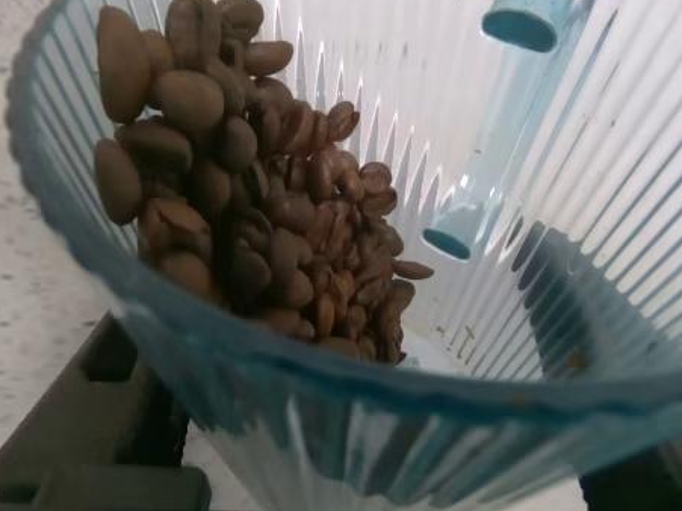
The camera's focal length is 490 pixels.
[INFO] farthest of the spot at pixel (3, 384) and the spot at pixel (126, 437): the spot at pixel (3, 384)
[INFO] farthest of the spot at pixel (136, 492) and the spot at pixel (9, 289): the spot at pixel (9, 289)
[INFO] farthest of the spot at pixel (124, 371) and the spot at pixel (260, 294): the spot at pixel (260, 294)
[INFO] distance camera to the spot at pixel (109, 167): 3.2 inches
